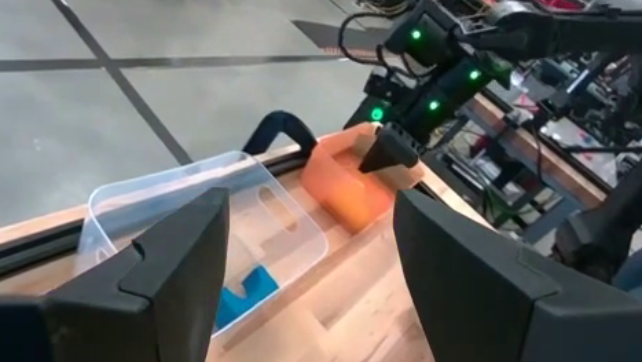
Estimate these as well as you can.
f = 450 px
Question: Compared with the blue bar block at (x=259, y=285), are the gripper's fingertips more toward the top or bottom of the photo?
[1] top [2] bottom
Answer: 1

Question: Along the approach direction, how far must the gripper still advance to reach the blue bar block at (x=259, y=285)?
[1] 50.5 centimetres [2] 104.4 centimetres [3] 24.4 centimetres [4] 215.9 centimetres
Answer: 3

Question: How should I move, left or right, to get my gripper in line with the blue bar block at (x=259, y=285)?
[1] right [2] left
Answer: 2

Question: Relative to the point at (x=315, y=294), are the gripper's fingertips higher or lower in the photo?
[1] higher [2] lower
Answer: 1

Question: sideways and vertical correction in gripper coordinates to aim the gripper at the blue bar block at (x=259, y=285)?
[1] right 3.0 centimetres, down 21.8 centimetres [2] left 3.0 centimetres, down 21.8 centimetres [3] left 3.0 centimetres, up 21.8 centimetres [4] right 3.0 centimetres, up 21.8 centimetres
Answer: 2

